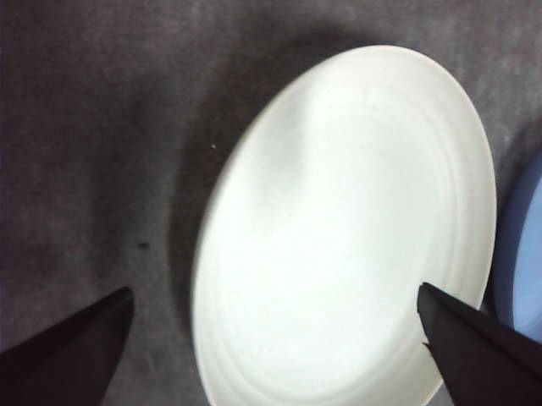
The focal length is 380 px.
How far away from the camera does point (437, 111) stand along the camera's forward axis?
21.7 cm

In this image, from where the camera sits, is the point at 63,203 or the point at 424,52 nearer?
the point at 63,203

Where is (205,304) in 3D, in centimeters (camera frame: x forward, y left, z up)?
(14.6, 2.7, -3.8)

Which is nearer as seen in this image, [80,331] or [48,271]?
[80,331]

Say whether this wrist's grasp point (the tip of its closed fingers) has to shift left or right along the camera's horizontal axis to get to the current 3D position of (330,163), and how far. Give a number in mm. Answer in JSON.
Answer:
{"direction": "right", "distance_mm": 26}

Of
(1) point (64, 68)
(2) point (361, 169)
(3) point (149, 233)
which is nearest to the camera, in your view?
(1) point (64, 68)

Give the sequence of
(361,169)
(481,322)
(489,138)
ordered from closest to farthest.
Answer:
(481,322) → (361,169) → (489,138)

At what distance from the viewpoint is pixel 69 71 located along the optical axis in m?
0.126

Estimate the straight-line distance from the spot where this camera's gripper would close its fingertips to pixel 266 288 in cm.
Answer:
5.8

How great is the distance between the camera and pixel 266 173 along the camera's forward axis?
6.75 inches

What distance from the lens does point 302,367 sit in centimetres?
19.8

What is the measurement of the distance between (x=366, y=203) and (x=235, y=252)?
84 millimetres

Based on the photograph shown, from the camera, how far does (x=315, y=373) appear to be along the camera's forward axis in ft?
0.670

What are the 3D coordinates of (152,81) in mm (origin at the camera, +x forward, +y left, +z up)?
(140, 46, 44)

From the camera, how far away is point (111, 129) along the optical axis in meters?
0.135

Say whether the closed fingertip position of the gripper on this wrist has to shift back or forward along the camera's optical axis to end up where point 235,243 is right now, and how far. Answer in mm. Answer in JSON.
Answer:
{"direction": "forward", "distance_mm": 42}

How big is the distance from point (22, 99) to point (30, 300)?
6.5 cm

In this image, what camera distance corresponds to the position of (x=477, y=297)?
249 millimetres

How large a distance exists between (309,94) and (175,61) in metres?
0.055

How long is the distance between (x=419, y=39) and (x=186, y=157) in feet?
0.504

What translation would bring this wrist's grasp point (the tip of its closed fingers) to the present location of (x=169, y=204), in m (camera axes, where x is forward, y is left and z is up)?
(0.027, 0.043, 0.029)

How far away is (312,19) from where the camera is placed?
176mm

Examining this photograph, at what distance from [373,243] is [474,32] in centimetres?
15.3

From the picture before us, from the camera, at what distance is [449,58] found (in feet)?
0.774

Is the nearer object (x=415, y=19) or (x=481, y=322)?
(x=481, y=322)

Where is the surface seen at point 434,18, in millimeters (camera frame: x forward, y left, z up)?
(223, -90, 107)

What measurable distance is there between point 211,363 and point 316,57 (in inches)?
5.56
